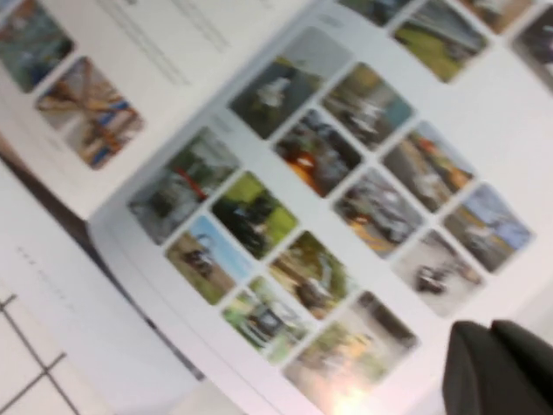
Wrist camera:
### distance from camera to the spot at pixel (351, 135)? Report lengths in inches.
10.2

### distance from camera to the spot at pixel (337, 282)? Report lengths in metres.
0.257

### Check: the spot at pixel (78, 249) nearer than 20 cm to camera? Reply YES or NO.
NO

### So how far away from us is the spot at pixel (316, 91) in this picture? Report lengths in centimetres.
26.6

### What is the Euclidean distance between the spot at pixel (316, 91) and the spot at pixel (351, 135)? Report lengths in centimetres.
2.9

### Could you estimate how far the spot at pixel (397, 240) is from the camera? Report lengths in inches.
10.1

